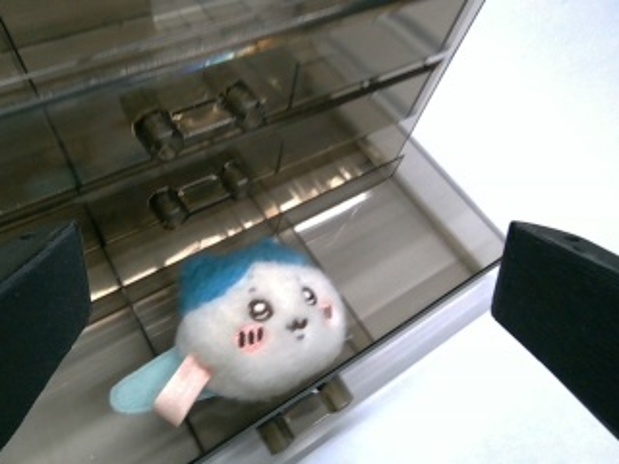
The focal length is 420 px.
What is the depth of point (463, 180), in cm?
22.6
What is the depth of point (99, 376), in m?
0.157
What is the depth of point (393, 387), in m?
0.166
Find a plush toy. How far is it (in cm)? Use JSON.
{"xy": [262, 329], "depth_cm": 13.3}
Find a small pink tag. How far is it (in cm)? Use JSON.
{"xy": [182, 391], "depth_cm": 12.7}
